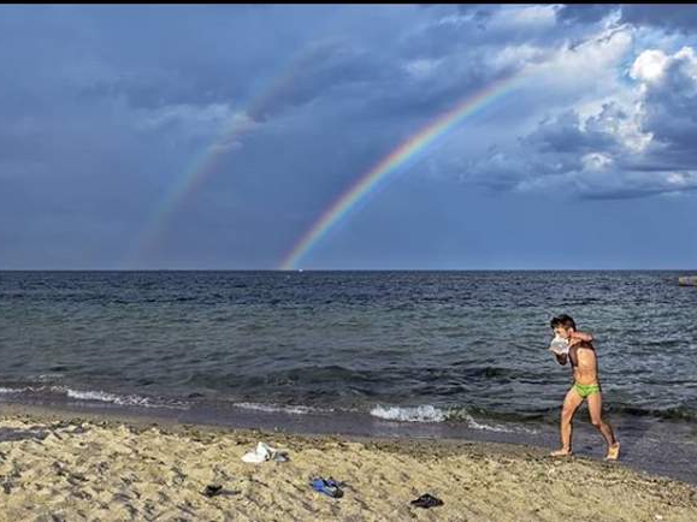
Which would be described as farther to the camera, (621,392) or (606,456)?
(621,392)

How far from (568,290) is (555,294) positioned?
1075 centimetres

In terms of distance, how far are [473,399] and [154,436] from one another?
7.09 metres

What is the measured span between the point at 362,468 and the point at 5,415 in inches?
295

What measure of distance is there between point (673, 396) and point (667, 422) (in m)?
2.38

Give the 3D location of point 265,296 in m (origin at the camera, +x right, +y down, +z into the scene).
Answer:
(-7.36, 3.16, 59.42)

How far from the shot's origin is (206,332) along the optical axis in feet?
93.2

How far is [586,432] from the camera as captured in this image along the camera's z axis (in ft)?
37.8

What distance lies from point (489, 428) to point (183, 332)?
19035 mm

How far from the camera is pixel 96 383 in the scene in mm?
17182

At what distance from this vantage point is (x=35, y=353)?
2249cm

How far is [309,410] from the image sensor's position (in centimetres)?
1350

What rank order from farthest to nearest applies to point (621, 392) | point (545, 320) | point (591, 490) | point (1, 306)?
1. point (1, 306)
2. point (545, 320)
3. point (621, 392)
4. point (591, 490)

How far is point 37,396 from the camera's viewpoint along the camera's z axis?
50.5 ft

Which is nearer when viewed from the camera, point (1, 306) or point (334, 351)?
point (334, 351)

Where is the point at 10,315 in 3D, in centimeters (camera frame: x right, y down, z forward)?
(-1864, 303, 3710)

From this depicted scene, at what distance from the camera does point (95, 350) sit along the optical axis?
22963 mm

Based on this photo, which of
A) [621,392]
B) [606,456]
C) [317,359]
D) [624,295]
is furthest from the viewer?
[624,295]

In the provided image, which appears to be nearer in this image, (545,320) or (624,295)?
(545,320)

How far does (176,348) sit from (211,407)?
32.2ft

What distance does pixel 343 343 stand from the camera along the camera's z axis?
942 inches

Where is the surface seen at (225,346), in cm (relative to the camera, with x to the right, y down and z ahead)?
(-430, 302, 2348)

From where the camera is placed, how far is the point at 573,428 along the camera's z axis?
11798 mm
